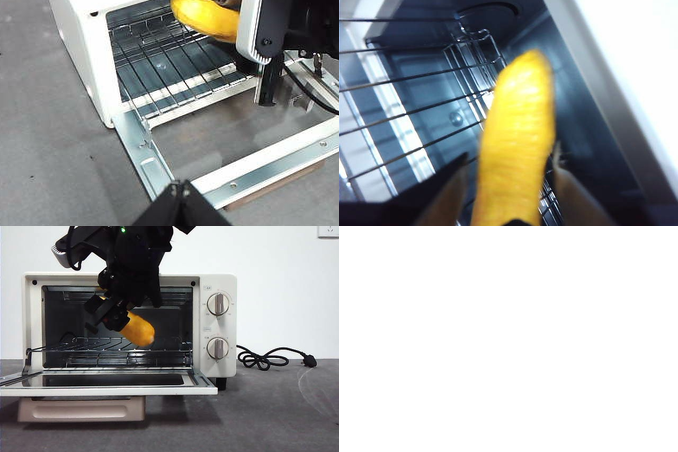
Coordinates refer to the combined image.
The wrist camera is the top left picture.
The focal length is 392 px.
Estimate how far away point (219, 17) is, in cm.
37.0
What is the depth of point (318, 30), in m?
0.320
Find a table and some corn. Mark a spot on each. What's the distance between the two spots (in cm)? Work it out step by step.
Table: pixel (0, 122), depth: about 52.6 cm
Corn: pixel (205, 14), depth: about 37.1 cm
Difference in the image plane: about 28.4 cm
Depth difference = 52.6 - 37.1 = 15.5 cm
Total distance = sqrt(difference in the image plane^2 + depth difference^2) = sqrt(28.4^2 + 15.5^2) = 32.4 cm
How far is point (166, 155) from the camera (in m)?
0.494
